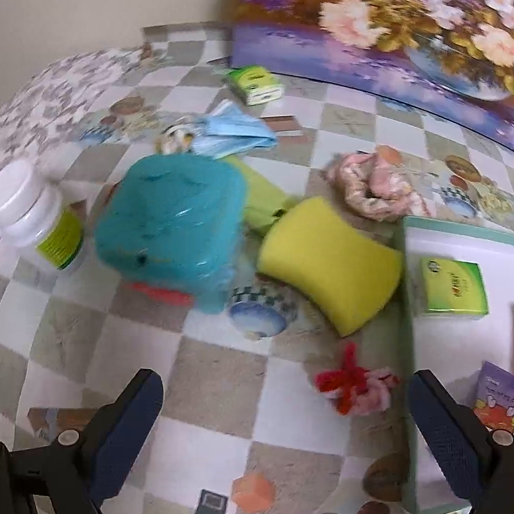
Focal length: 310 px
quick check: the white bottle or the pink scrunchie at pixel column 369, row 182 closer to cam? -> The white bottle
quick check: the yellow sponge at pixel column 330, row 262 or the blue mask closer to cam? -> The yellow sponge
quick check: the green sponge at pixel column 263, row 191 or the tray closer to cam? -> The tray
depth from camera for the red-pink scrunchie at pixel column 355, row 384 -> 7.6 inches
Based on this photo, what's the distance between the yellow sponge at pixel column 330, row 262 and the green sponge at pixel column 263, row 191? -> 3.5 inches
